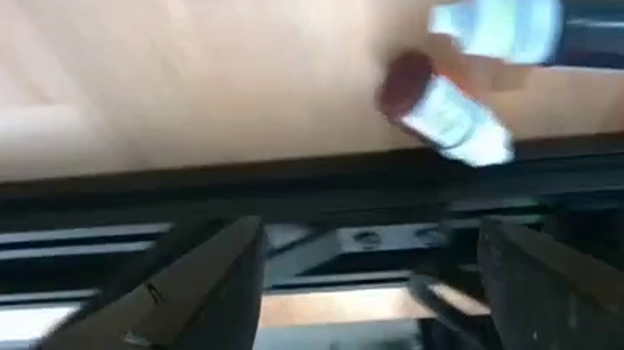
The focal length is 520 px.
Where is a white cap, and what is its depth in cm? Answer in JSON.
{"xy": [487, 149], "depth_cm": 15.4}
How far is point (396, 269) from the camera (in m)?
0.205
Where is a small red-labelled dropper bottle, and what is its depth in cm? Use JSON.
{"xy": [426, 104], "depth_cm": 13.5}
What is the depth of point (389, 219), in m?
0.171
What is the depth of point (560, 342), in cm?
8.0
